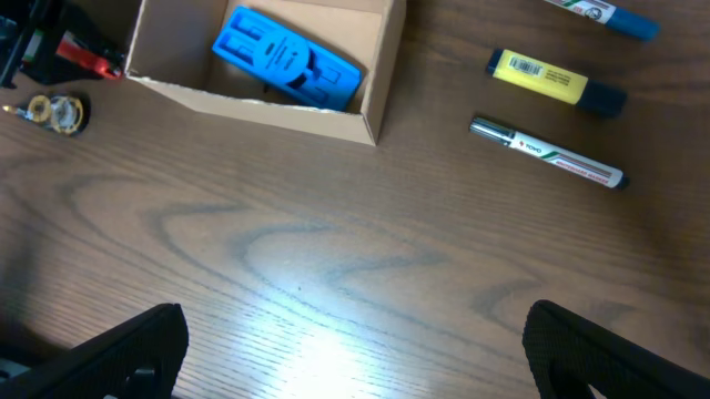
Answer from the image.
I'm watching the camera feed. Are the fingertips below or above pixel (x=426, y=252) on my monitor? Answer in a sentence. The fingertips appear below pixel (x=426, y=252) in the image.
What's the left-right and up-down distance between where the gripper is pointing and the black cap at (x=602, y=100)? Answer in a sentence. Lining the jaws up with the black cap at (x=602, y=100) requires a translation of 8.3 inches right and 0.8 inches up.
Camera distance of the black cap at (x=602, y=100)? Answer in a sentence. The black cap at (x=602, y=100) appears at a camera distance of 11.8 inches.
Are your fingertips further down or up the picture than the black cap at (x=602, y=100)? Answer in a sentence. The fingertips are further down in the picture.
